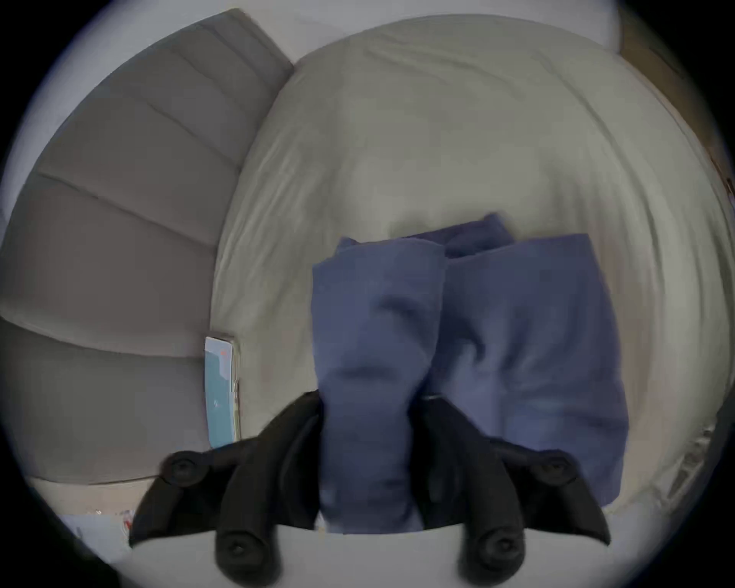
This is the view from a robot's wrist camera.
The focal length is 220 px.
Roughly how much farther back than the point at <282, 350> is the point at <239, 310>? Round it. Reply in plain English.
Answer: The depth of the point at <239, 310> minus the depth of the point at <282, 350> comes out to 4 cm.
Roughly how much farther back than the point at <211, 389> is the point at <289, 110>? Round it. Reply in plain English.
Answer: The depth of the point at <289, 110> minus the depth of the point at <211, 389> comes out to 8 cm.
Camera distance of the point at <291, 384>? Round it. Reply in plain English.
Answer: In this image, the depth of the point at <291, 384> is roughly 19 cm.
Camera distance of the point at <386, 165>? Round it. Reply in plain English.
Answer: Measured from the camera, the point at <386, 165> is 19 cm away.
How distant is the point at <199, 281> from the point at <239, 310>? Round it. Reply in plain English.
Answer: The distance of the point at <239, 310> from the point at <199, 281> is about 9 cm.
